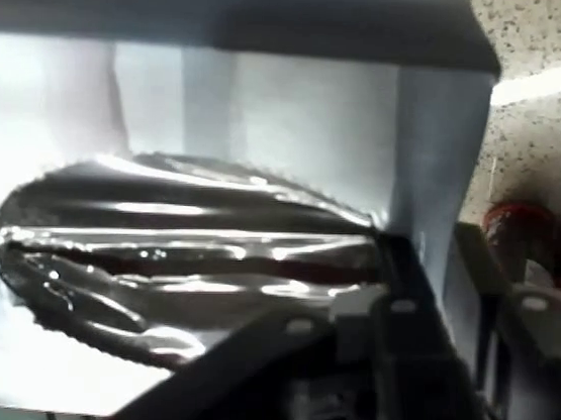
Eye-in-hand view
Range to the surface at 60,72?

Approx. 15.1cm.

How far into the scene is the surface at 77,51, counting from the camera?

Approx. 14.8cm.

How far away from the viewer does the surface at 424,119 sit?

Approx. 14.8cm.

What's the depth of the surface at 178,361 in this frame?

Approx. 18.1cm.

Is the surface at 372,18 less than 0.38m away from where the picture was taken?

Yes.

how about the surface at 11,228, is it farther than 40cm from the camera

No.

